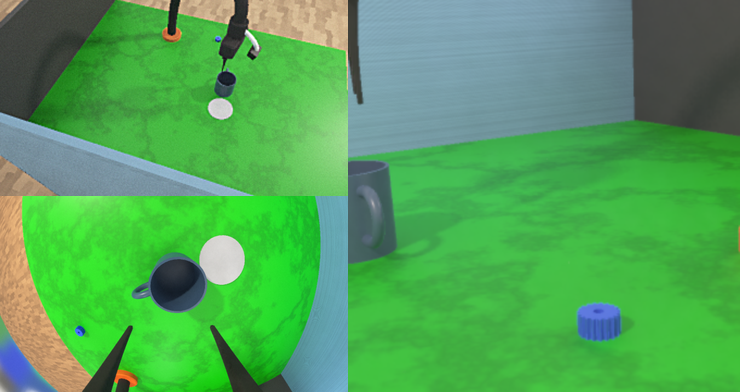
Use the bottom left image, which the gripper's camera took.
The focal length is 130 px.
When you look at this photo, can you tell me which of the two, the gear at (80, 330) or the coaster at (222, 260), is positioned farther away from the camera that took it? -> Farther: the gear
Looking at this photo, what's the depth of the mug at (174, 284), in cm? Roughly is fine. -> It's roughly 24 centimetres from the lens.
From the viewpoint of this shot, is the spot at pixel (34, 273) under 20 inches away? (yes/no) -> Yes.
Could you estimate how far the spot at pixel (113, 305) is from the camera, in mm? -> Maybe 259 millimetres.
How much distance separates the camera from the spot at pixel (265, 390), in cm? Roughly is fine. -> 44 centimetres, roughly.
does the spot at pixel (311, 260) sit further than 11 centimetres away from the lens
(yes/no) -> Yes.
